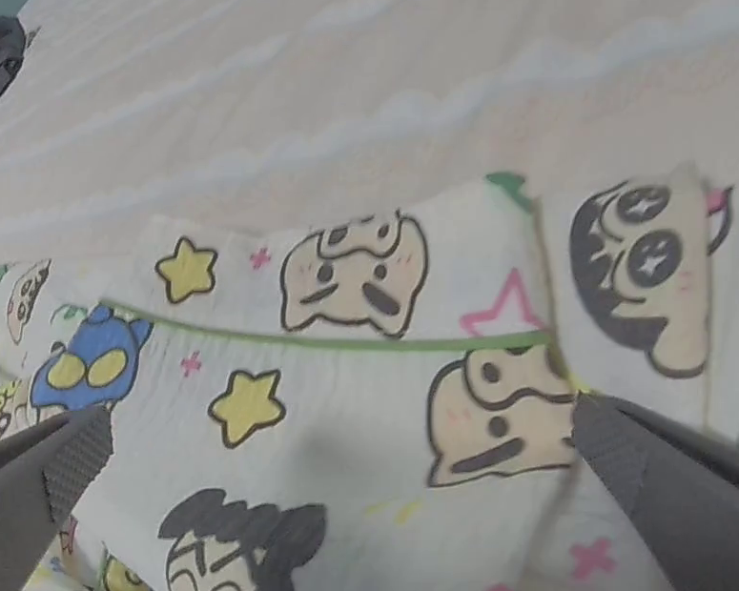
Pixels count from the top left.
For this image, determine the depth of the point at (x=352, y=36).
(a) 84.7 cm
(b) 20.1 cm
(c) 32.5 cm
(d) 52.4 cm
b
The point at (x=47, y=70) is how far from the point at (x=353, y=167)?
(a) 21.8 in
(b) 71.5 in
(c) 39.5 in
a
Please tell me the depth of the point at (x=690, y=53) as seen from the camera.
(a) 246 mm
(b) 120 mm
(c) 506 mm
b
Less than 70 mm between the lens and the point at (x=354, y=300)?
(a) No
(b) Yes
a
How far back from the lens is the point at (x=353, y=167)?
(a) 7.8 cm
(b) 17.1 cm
b
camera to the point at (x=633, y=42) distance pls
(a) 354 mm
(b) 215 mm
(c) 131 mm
c
